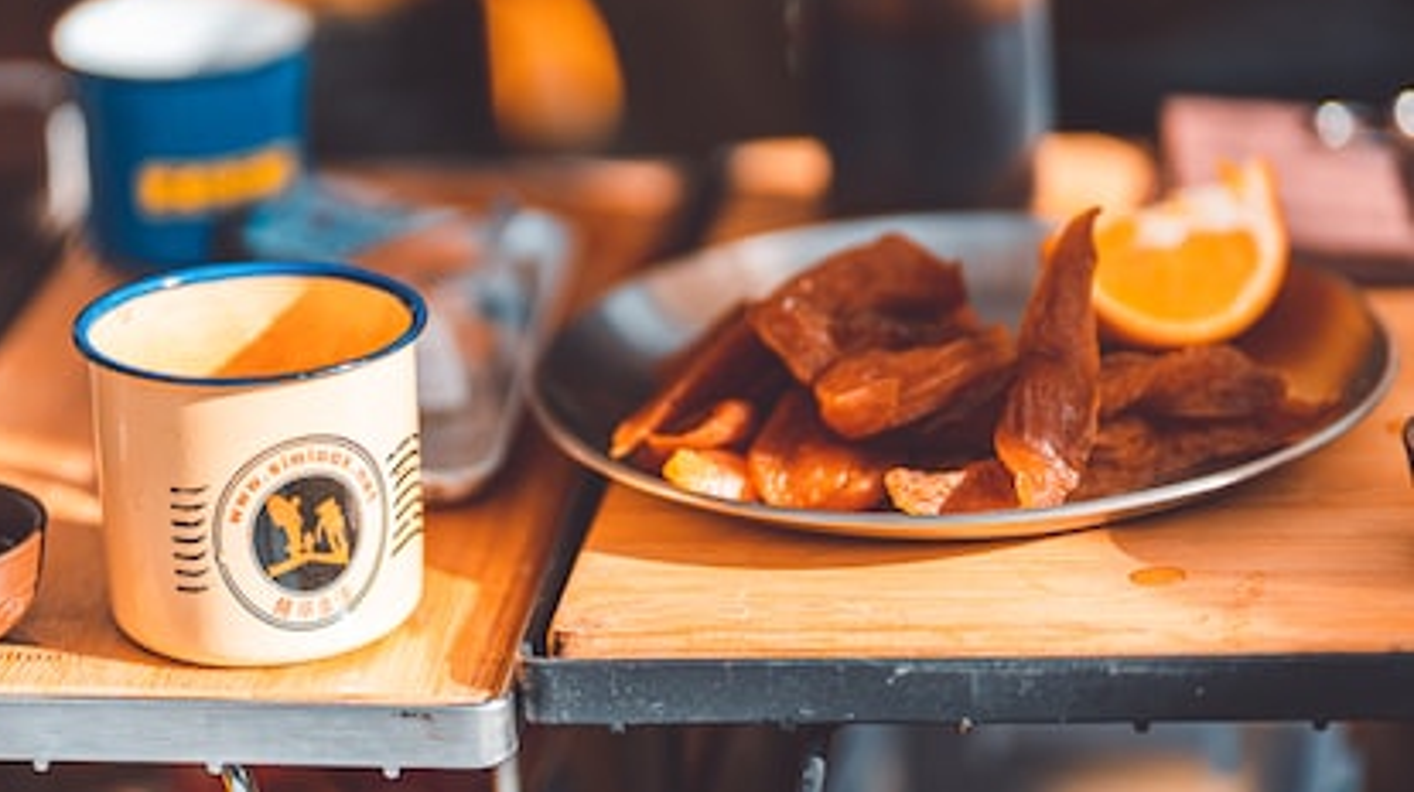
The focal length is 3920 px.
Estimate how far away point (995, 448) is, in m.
0.946
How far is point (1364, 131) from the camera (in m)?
1.181
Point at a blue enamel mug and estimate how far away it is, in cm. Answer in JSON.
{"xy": [186, 110], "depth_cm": 114.0}
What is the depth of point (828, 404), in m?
0.948
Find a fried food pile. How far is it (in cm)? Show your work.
Position in the image: (947, 397)
Opposite edges: (626, 418), (1323, 404)
Apparent span = √((1323 - 626)² + (418 - 404)²) = 697 px
True span ≈ 17.1 cm
Depth = focal length × true span / apparent span = 3920 × 17.1 / 697 = 96.2 cm
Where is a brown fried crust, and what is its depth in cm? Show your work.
Position in the image: (1053, 373)
Opposite edges: (1036, 503), (1077, 216)
Apparent span = √((1077 - 1036)² + (503 - 216)²) = 290 px
True span ≈ 7.0 cm
Depth = focal length × true span / apparent span = 3920 × 7.0 / 290 = 94.6 cm
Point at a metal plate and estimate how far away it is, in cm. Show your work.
Position in the image: (999, 295)
Opposite edges: (541, 363), (1395, 363)
Apparent span = 1395 - 541 = 854 px
True span ≈ 22.7 cm
Depth = focal length × true span / apparent span = 3920 × 22.7 / 854 = 104.2 cm
